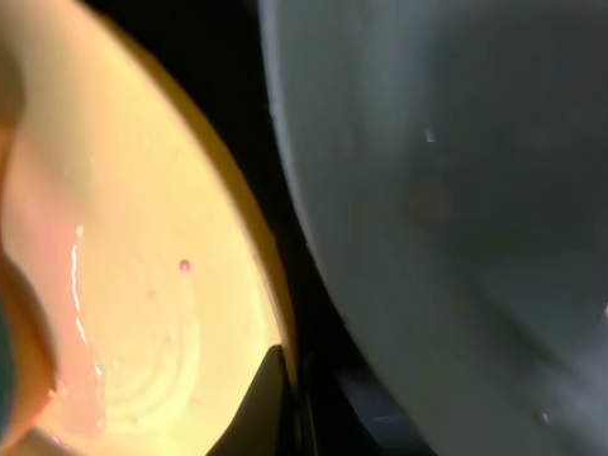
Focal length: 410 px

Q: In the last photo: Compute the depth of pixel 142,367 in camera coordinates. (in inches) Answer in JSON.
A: {"value_in": 4.6}
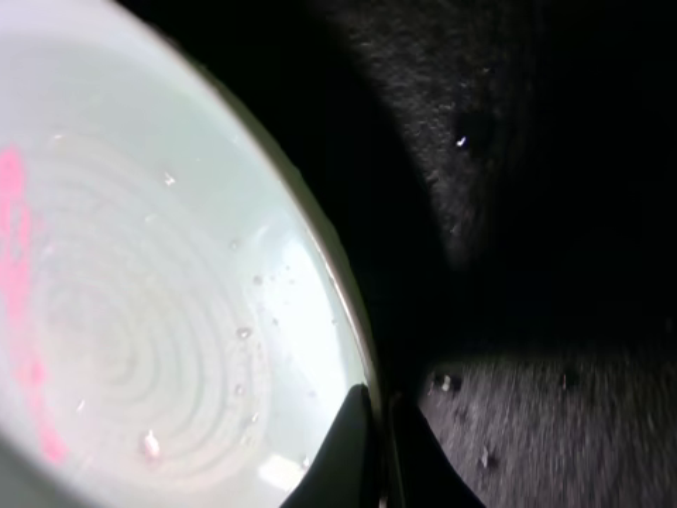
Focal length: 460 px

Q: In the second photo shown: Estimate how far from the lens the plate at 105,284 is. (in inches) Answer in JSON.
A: {"value_in": 5.2}
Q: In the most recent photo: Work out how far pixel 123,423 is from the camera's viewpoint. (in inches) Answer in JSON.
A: {"value_in": 5.9}
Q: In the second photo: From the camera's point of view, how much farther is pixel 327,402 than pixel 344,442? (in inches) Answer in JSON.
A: {"value_in": 1.8}
